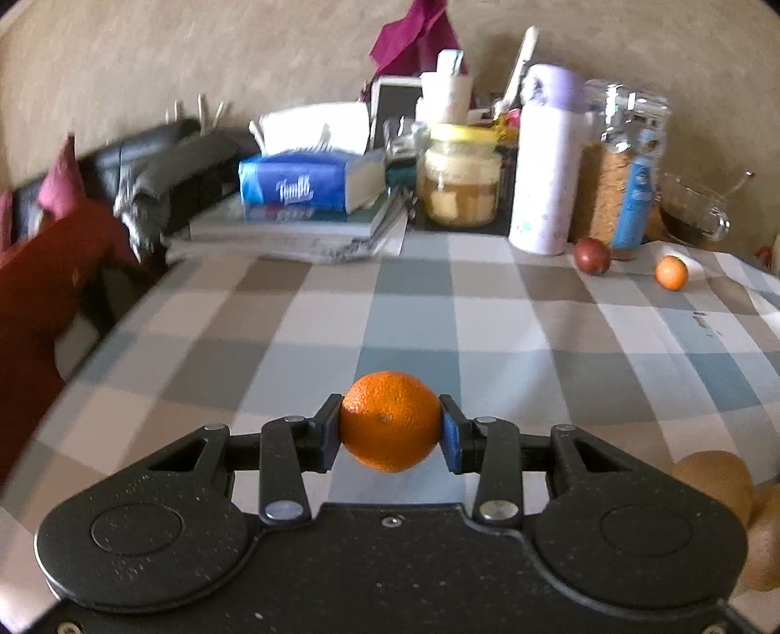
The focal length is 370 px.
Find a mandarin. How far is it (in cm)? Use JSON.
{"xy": [391, 414], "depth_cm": 12.5}
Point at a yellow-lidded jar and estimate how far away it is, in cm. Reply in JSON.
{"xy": [458, 172], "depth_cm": 36.4}
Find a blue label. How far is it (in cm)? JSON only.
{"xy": [637, 201], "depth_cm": 29.7}
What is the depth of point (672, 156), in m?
1.151
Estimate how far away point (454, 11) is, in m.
0.989
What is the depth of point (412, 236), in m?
0.382
